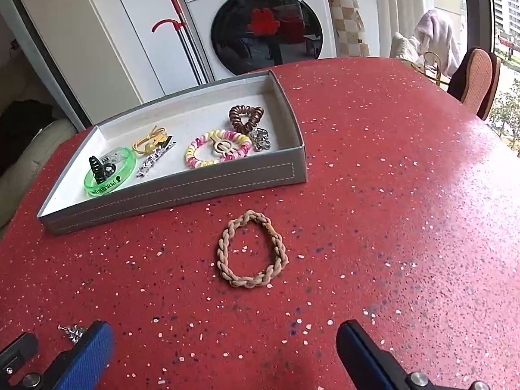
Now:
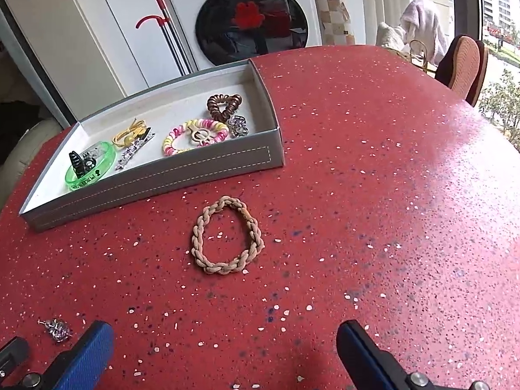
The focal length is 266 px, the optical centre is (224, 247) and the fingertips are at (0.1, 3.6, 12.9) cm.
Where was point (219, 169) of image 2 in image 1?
[244, 183]
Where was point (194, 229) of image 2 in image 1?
[220, 242]
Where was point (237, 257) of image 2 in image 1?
[262, 271]
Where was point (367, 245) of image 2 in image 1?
[385, 264]
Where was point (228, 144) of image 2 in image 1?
[253, 158]
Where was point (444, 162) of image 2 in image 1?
[458, 181]
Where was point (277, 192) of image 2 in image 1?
[300, 208]
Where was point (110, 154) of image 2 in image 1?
[130, 161]
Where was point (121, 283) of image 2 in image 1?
[144, 292]
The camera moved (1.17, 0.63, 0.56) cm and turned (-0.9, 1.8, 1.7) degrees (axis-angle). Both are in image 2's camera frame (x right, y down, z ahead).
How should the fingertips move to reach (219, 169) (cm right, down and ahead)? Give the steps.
Match in image 1: (244, 183)
Lens distortion: small
Corrected for the turn = (244, 183) rotated by (0.9, -1.8, -1.7) degrees = (234, 178)
Shift in x = 234 - 219 = 15 px
Pixels from centre = 234 - 224 = 10 px
Depth = (focal length * move right - pixels from centre * move ahead) / shift = (266 * 1.17 - 10 * 0.56) / 15 = (311.22 - 5.6) / 15 = 305.62 / 15 = 20.4 cm
Right of the camera ~ -0.3 cm
Down from the camera ~ -6.2 cm
Offset = (right, down, depth) - fingertips = (-0.3, -6.2, 20.4) - (0.1, 3.6, 12.9) = (-0.4, -9.8, 7.5) cm
Between the fingers? no
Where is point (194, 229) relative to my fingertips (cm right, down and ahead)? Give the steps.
Match in image 1: (220, 242)
Lens distortion: small
Corrected for the turn = (220, 242) rotated by (0.9, -1.8, -1.7) degrees = (211, 238)
Shift in x = 211 - 194 = 17 px
Pixels from centre = 211 - 224 = -13 px
Depth = (focal length * move right - pixels from centre * move ahead) / shift = (266 * 1.17 - (-13) * 0.56) / 17 = (311.22 - (-7.28)) / 17 = 318.5 / 17 = 18.7 cm
Right of the camera = (x - centre x) * depth / focal length = (194 - 224) * 18.7 / 266 = -2.1 cm
Down from the camera = (y - centre y) * depth / focal length = (229 - 247) * 18.7 / 266 = -1.3 cm
Offset = (right, down, depth) - fingertips = (-2.1, -1.3, 18.7) - (0.1, 3.6, 12.9) = (-2.2, -4.9, 5.8) cm
Between the fingers? no
